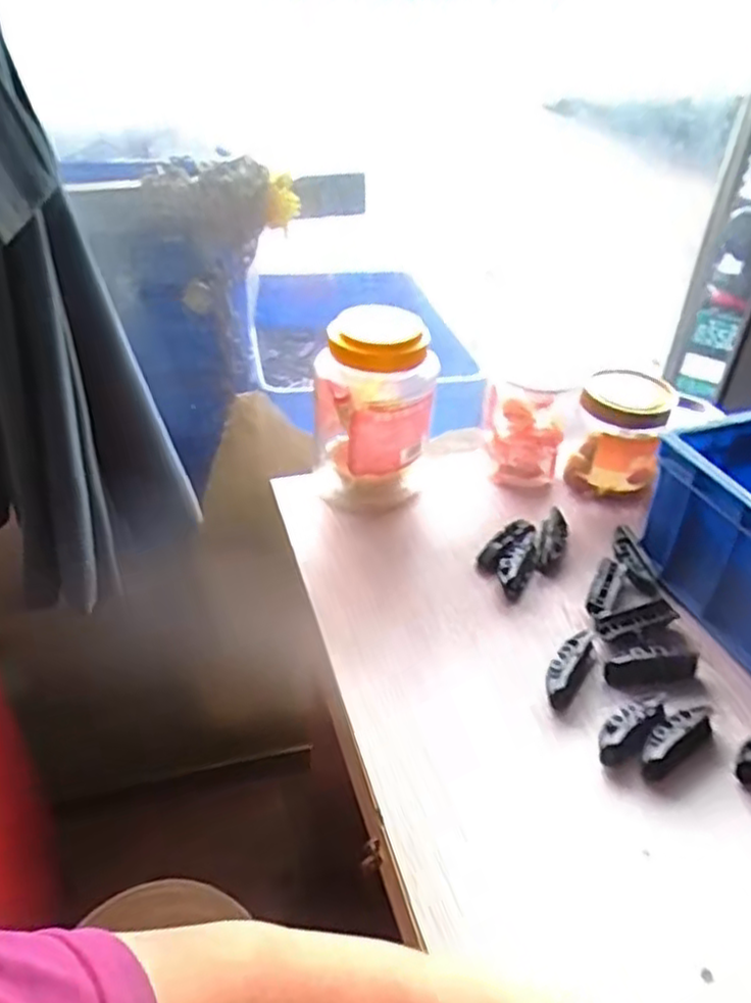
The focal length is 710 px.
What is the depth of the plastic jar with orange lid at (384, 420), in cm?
65.8
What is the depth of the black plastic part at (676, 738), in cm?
47.3
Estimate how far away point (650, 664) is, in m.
0.515
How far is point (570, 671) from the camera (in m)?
0.510
